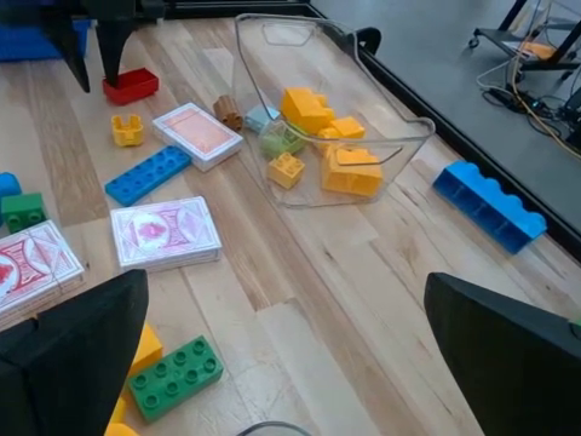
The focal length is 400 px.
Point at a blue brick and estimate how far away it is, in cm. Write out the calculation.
Pixel: (513, 224)
Edge pixels: (446, 168), (532, 239)
Apparent size = √((532 - 446)² + (239 - 168)²) = 112 px
Real size ≈ 12.4 cm
Depth = focal length × real size / apparent size = 400 × 12.4 / 112 = 44.3 cm
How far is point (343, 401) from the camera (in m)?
0.32
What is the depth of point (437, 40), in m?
3.21
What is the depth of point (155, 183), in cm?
41.9
